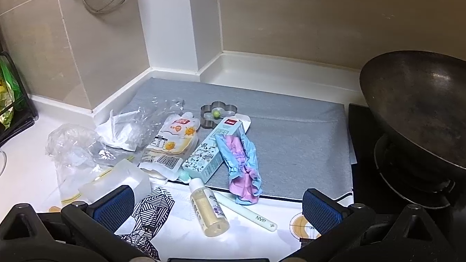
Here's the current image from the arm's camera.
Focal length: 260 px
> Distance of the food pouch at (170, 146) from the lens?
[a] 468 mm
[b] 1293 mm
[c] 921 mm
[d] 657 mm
a
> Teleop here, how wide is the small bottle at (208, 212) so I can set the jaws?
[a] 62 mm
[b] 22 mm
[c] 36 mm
c
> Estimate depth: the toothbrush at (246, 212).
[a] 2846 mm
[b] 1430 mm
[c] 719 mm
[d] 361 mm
d
